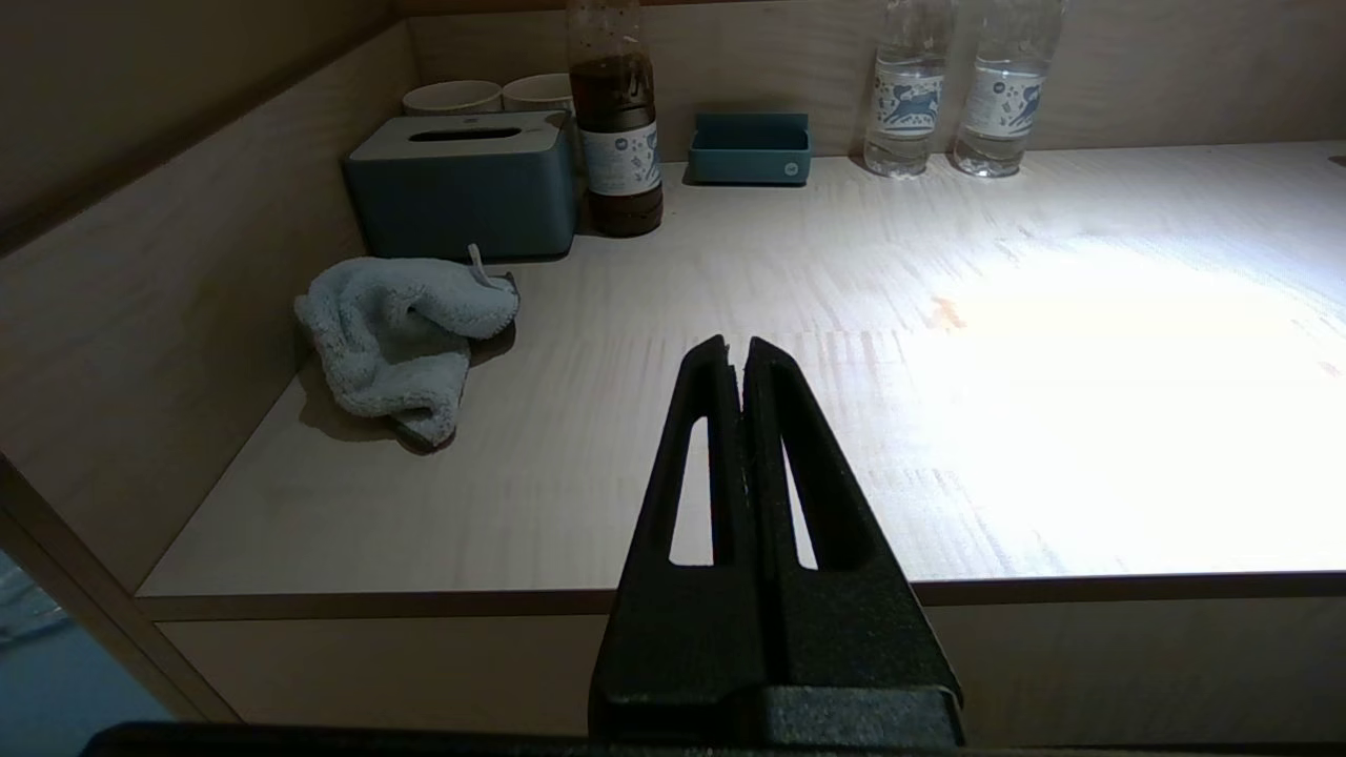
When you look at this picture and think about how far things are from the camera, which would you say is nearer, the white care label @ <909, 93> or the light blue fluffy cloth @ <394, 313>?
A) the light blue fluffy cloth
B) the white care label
A
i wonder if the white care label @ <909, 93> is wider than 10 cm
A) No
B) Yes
A
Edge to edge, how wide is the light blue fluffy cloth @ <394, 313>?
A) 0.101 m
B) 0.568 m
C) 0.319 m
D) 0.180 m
A
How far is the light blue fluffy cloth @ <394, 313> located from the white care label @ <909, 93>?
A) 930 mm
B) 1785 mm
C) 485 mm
C
